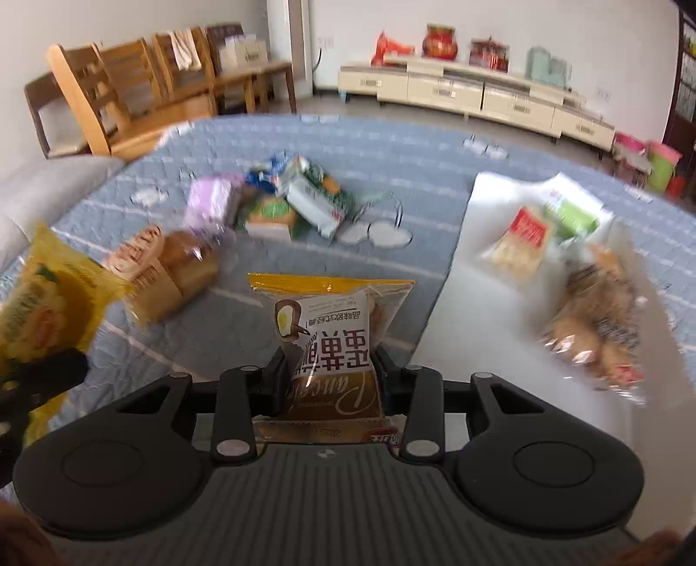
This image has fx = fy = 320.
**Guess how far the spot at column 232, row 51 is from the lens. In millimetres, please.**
1828mm.

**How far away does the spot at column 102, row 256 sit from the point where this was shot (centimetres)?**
28cm.

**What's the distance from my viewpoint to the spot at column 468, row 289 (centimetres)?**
22cm.

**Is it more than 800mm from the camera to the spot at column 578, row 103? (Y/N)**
Y.

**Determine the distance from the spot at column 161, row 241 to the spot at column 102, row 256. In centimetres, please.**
13cm.

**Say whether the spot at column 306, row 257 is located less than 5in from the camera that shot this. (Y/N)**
N.

